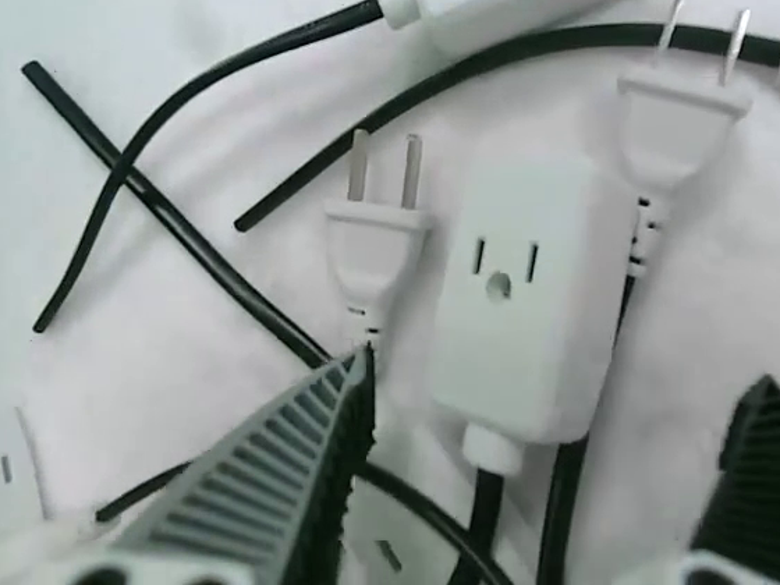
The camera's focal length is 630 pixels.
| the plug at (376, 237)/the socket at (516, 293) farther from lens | the plug |
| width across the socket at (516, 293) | 32 millimetres |
